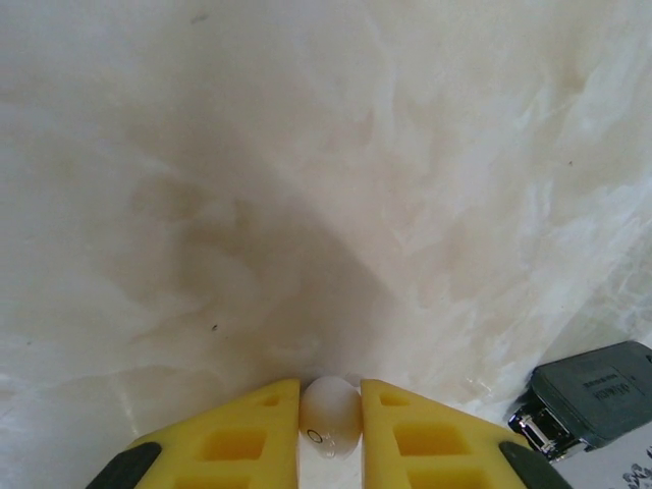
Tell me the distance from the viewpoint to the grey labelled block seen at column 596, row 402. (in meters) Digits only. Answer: 0.183
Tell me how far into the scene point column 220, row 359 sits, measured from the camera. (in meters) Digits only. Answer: 0.076
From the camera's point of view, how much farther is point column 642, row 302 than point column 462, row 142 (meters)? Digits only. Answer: 0.150
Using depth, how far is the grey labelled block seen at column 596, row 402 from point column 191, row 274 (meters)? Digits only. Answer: 0.200
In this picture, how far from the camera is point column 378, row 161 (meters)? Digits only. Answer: 0.073
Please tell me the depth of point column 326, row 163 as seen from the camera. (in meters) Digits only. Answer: 0.067
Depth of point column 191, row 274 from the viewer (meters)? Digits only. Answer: 0.064
